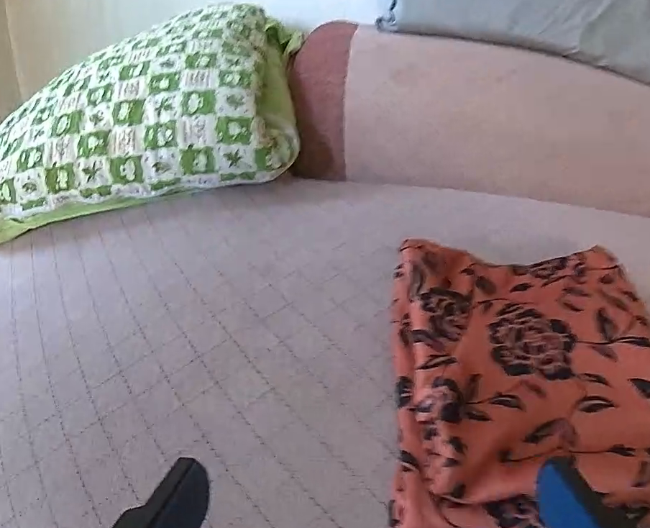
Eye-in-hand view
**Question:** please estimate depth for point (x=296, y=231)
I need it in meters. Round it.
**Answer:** 0.53

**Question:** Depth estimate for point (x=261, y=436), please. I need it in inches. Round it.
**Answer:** 12

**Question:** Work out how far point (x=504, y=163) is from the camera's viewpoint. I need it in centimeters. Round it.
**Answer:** 63

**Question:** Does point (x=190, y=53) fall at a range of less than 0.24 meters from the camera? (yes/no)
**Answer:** No.

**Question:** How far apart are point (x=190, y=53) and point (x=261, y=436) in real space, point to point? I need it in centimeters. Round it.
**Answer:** 53

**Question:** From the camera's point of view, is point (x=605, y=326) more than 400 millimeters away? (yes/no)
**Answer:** No.

